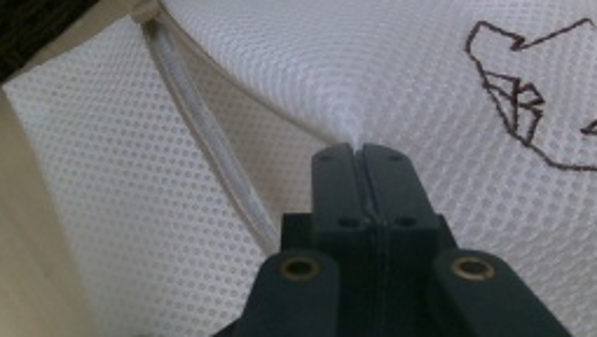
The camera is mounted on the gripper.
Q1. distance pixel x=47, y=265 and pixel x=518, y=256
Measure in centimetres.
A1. 18.7

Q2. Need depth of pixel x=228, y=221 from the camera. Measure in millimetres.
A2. 165

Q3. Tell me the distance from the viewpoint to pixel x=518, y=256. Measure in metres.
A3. 0.147

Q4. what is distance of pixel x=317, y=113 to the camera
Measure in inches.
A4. 6.4

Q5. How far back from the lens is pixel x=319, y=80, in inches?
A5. 6.6

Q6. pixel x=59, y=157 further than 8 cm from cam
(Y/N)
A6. Y

